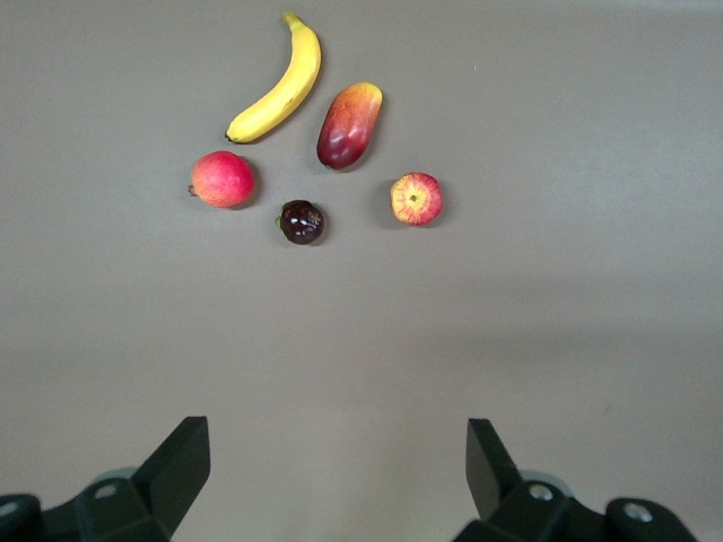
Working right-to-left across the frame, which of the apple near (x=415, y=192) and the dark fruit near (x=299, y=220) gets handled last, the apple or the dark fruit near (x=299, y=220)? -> The dark fruit.
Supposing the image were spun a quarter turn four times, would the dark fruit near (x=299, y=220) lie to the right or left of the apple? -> Left.
